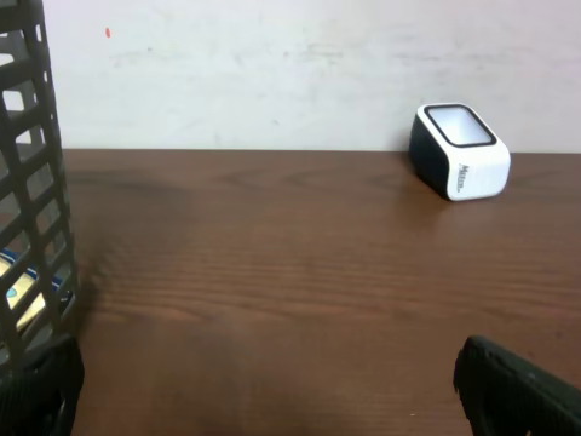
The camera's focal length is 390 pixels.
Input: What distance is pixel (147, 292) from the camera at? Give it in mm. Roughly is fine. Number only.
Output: 334
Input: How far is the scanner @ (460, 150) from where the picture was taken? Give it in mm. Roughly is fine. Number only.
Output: 468
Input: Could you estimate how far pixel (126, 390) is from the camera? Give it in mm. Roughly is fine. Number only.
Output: 257
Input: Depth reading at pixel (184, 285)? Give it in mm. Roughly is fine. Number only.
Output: 344
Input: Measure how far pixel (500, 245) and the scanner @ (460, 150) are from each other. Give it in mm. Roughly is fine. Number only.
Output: 119
